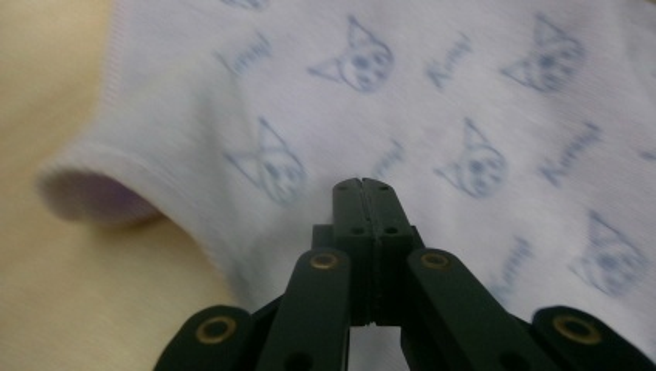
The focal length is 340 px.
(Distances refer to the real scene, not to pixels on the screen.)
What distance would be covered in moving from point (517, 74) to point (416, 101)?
0.066 meters

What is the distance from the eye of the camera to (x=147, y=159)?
0.080m

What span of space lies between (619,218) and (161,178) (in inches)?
7.50

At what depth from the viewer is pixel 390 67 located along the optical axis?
0.148m

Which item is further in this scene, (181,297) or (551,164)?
(551,164)

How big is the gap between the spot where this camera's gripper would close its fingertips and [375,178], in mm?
18

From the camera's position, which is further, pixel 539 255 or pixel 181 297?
pixel 539 255

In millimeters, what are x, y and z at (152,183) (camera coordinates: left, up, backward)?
(41, 1, -78)

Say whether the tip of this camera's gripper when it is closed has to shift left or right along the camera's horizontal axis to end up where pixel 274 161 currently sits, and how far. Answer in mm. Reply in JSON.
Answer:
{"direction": "left", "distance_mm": 27}

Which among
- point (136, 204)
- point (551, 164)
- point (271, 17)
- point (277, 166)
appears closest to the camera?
point (136, 204)

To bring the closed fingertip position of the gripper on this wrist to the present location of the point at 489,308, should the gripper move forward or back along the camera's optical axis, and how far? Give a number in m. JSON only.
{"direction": "back", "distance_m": 0.056}

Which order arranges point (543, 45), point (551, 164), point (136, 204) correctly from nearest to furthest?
point (136, 204)
point (551, 164)
point (543, 45)

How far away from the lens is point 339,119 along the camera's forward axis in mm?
128

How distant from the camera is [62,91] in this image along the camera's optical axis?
4.38 inches

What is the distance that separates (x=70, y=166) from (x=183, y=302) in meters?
0.045

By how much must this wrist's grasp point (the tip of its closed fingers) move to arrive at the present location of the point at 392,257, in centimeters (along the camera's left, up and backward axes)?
(-0.5, -0.9, 3.5)

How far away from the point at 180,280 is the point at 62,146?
5.9 cm

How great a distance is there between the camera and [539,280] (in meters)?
0.131

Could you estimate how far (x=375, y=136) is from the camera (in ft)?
0.433

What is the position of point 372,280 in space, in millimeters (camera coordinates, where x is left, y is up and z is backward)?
(-10, -22, -79)

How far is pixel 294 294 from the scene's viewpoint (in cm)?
6.3

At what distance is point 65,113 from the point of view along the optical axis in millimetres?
108

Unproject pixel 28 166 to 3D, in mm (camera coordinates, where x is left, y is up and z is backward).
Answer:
(89, 6, -99)

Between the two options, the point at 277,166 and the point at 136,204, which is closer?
the point at 136,204

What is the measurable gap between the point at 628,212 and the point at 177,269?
194mm

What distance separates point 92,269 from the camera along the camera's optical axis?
0.093 metres
